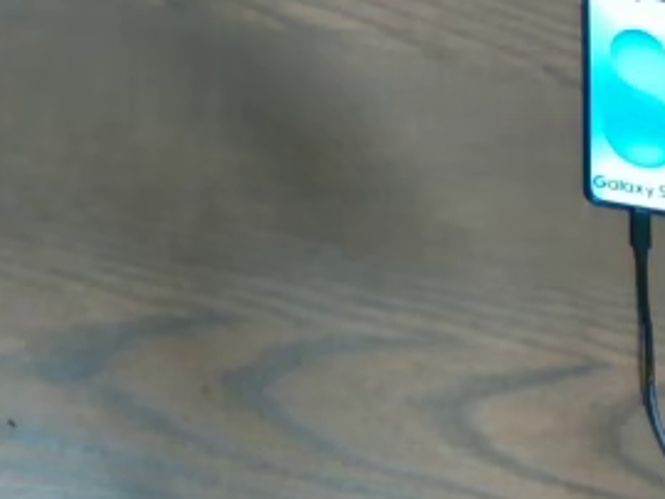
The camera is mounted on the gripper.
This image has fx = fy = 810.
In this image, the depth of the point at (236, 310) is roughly 43.6 cm.
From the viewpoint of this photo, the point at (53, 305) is 41.7 cm away.
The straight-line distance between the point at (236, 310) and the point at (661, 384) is 25.6 cm.
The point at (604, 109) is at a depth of 51.6 cm.
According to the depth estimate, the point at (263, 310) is 43.9 cm from the camera.
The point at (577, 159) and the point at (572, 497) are 20.8 cm apart.
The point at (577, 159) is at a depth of 50.9 cm.
